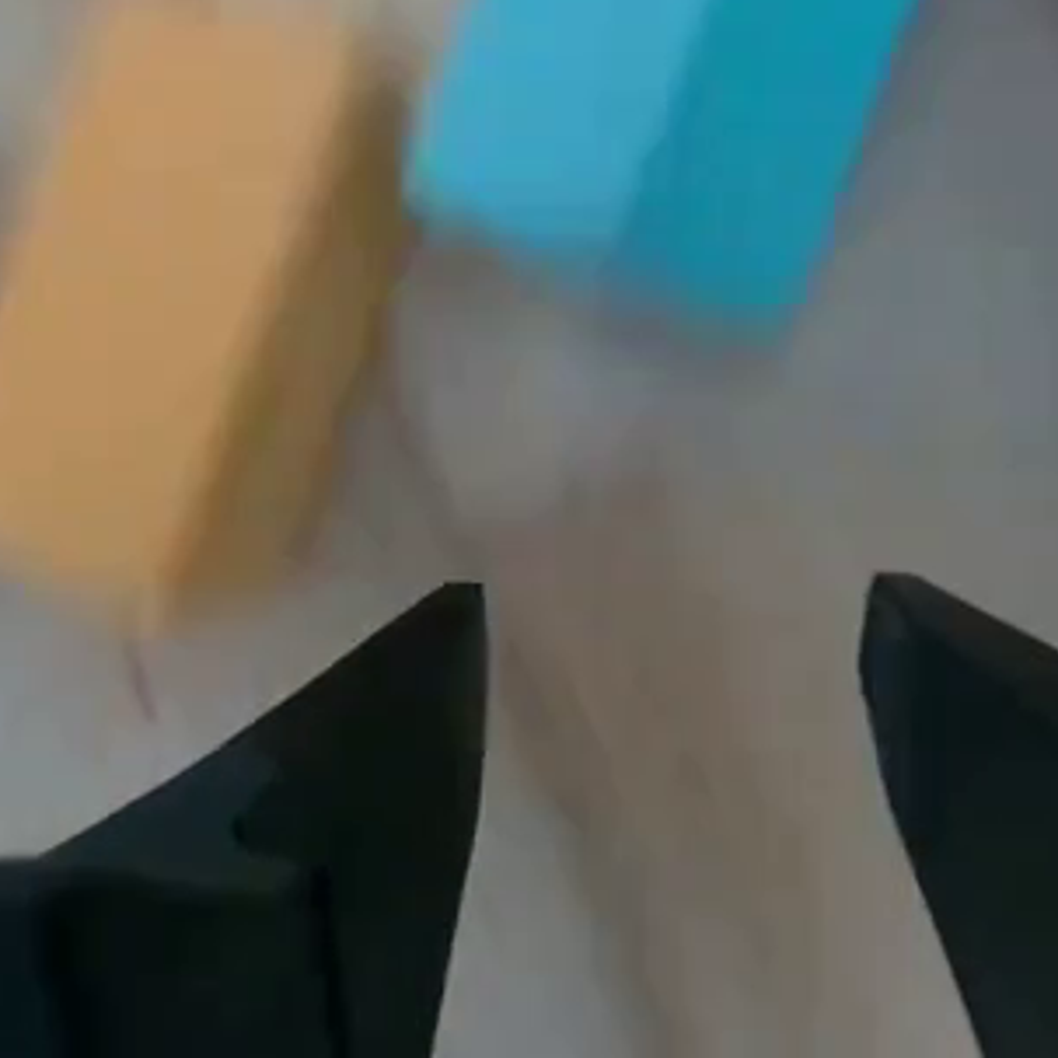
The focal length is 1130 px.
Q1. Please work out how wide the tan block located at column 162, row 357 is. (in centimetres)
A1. I'd say 3.8 centimetres.

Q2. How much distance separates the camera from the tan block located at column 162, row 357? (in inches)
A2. I'd estimate 4.3 inches.

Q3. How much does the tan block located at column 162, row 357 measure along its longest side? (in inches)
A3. I'd put the tan block located at column 162, row 357 at 2.4 inches.

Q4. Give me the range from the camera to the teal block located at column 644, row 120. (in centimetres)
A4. Roughly 9.8 centimetres from the viewpoint.

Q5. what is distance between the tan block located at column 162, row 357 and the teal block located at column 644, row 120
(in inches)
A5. They're about 2.0 inches apart.

